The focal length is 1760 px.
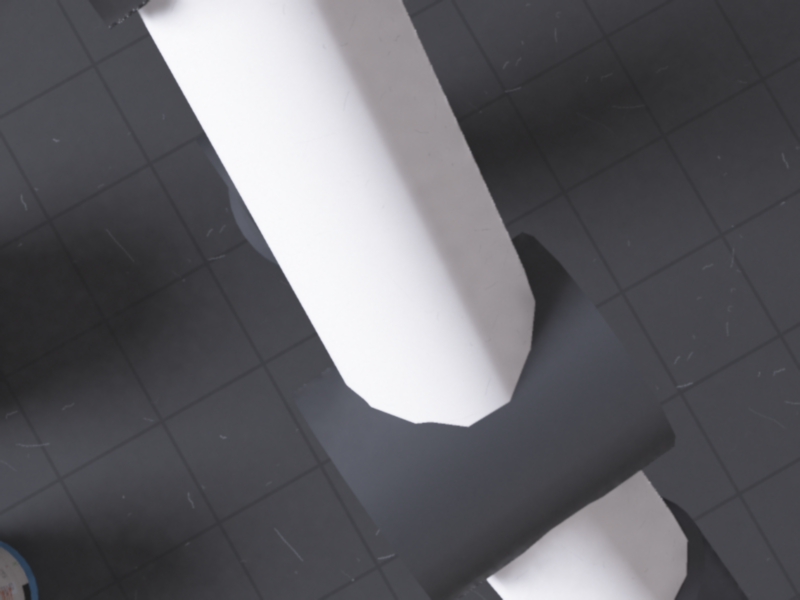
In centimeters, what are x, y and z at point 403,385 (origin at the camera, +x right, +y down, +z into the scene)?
(0.1, 1.9, 38.9)

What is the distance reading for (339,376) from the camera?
41.2 cm

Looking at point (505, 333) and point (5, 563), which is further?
point (5, 563)

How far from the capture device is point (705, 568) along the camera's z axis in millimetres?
457

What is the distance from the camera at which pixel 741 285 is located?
0.84m

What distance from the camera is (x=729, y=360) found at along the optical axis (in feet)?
2.73

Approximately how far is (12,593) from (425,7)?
333 mm

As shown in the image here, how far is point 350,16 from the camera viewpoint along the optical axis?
0.34 metres

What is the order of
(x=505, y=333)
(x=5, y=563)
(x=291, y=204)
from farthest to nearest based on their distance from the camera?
(x=5, y=563) > (x=505, y=333) > (x=291, y=204)

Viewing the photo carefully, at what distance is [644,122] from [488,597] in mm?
237

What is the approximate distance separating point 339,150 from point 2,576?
474 mm

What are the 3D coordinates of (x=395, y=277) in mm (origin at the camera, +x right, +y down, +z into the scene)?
(-1, -5, 370)

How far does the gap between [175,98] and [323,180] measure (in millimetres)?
500

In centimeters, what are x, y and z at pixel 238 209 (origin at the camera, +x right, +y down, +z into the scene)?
(-7.4, -4.1, 80.3)

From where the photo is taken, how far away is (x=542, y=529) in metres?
0.41

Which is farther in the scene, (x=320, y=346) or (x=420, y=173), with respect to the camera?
(x=320, y=346)

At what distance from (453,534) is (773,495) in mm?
463

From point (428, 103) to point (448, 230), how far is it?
0.03m

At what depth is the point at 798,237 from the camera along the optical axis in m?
0.84

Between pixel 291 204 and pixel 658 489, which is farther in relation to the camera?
pixel 658 489

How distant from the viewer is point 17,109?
2.757 feet

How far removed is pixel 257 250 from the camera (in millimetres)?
805

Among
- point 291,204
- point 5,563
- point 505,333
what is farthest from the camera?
point 5,563
